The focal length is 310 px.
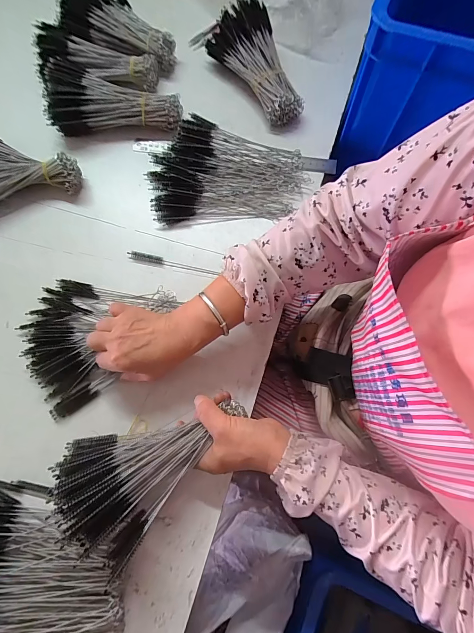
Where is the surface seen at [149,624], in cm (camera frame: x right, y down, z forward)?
(-9.4, 33.2, 33.5)

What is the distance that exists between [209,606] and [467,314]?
1.889 ft

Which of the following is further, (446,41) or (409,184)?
(446,41)

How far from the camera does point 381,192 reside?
0.858 ft

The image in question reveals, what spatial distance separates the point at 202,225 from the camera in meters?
0.48

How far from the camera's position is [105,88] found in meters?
0.49

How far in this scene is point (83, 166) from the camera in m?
0.51

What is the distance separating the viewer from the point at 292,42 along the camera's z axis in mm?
568

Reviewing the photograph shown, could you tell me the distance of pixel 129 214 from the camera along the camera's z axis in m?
0.49

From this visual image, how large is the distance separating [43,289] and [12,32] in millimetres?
630

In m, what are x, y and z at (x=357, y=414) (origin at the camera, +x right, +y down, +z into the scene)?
(0.143, 0.118, 0.377)

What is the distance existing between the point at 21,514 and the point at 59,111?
55.8cm

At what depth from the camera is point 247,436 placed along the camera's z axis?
0.32 m

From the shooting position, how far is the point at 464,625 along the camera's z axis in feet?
0.78

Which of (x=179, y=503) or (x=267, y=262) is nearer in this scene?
(x=267, y=262)

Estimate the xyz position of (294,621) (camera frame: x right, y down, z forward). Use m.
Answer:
(0.096, 0.509, 0.523)

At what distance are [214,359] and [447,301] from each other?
276 millimetres

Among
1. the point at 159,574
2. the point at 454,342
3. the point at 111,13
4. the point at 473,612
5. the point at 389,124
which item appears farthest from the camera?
the point at 111,13

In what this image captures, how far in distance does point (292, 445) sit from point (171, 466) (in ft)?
0.42

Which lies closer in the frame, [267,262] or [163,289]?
[267,262]

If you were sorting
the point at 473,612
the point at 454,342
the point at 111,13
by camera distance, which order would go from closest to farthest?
1. the point at 454,342
2. the point at 473,612
3. the point at 111,13

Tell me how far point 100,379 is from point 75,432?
0.07 metres

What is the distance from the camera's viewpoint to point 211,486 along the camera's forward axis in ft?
1.21
